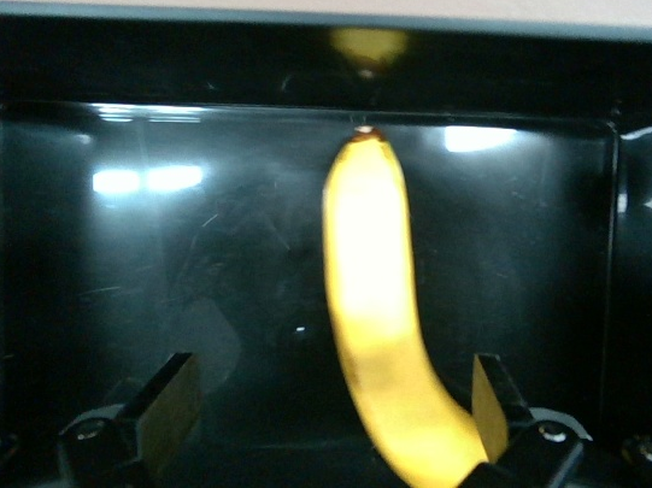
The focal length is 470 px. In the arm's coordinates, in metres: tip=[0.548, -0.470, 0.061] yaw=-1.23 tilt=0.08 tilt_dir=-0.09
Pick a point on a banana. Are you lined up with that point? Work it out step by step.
Banana: pixel (368, 272)
Spot straight below the gripper: (338, 353)
Offset right in the picture ≈ 0.013 m
Offset up in the picture ≈ 0.034 m
Picture right, in the arm's axes = (cos(yaw), sin(yaw)) = (cos(-1.23), sin(-1.23)) = (0.334, -0.942)
Picture up, in the arm's axes = (-sin(yaw), cos(yaw)) = (0.942, 0.334)
Move = offset right × picture right + offset up × picture up = 0.013 × (0.334, -0.942) + 0.034 × (0.942, 0.334) = (0.036, -0.001) m
Goal = tip + move = (0.548, -0.470) + (0.036, -0.001) = (0.584, -0.471) m
Distance to move = √(0.036² + (-0.001)²) = 0.036 m
Lined up (within 0.02 m)? 0.036 ≥ 0.02, so no
